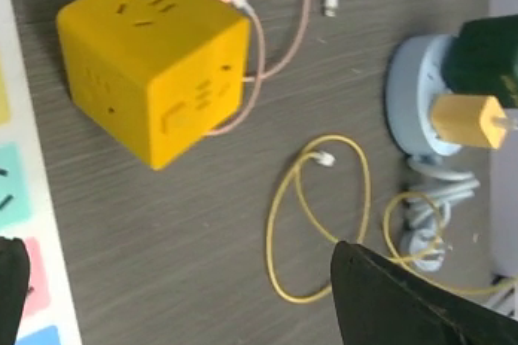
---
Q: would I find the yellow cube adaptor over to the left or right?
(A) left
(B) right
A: (A) left
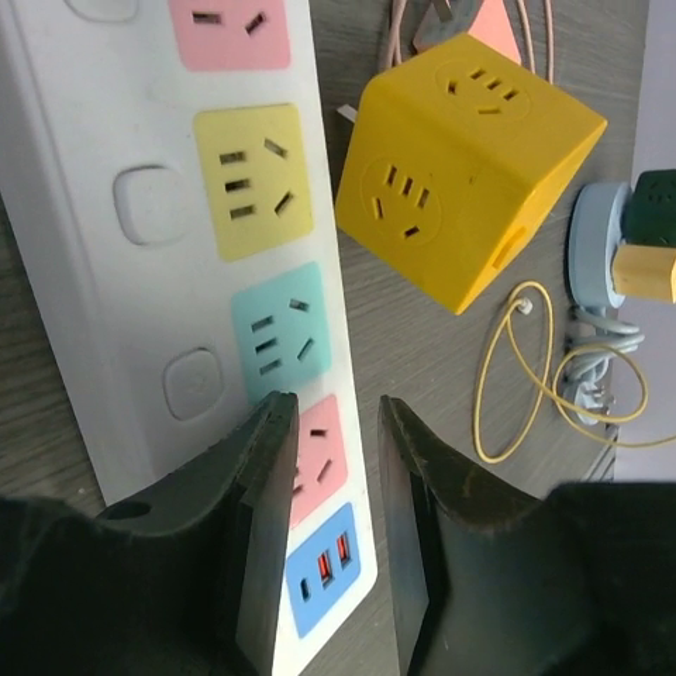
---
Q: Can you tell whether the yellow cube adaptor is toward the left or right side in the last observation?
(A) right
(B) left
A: (A) right
